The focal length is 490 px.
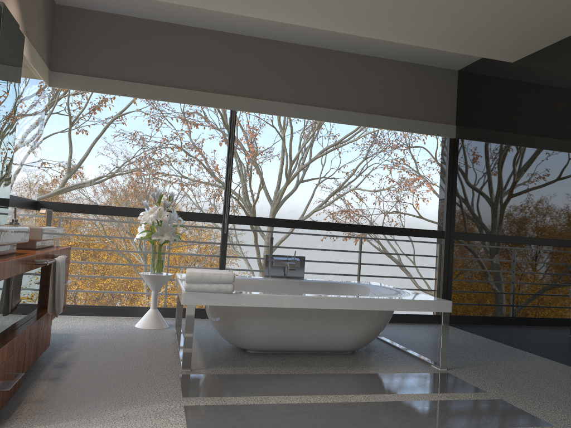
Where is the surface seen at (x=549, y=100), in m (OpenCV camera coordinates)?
(2.37, -0.98, 4.44)

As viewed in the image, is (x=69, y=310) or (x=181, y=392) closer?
(x=181, y=392)

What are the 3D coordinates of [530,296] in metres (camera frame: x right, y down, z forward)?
(2.22, 0.79, 4.48)

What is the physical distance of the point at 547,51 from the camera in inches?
177

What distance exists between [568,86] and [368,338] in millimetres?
2750

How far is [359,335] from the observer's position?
3776mm

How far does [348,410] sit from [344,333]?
111 centimetres

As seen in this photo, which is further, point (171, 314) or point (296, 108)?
point (296, 108)

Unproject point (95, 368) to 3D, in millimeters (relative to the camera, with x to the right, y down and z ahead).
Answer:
(-1188, 996, 3094)

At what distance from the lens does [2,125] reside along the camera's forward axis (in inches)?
135

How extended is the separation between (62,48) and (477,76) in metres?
4.36

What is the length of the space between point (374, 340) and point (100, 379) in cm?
251

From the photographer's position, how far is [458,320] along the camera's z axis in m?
5.50

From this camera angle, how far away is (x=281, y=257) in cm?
472

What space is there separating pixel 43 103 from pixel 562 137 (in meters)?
5.88

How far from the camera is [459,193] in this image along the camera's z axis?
566cm

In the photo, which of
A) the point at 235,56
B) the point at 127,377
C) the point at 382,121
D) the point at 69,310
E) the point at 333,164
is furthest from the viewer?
the point at 333,164

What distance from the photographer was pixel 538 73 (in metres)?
4.60

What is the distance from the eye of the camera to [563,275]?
414 centimetres

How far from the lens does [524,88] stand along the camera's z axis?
476 centimetres

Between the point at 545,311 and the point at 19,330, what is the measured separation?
13.3 feet

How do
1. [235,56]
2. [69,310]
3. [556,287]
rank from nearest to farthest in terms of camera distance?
[556,287], [69,310], [235,56]

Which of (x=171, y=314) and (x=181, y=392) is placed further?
(x=171, y=314)
